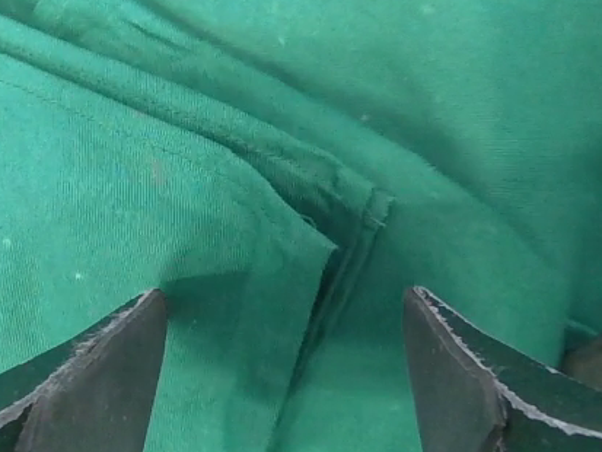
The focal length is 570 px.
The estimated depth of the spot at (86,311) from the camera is 6 in.
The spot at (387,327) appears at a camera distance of 7 in.
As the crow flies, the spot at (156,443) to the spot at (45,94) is 4 in.
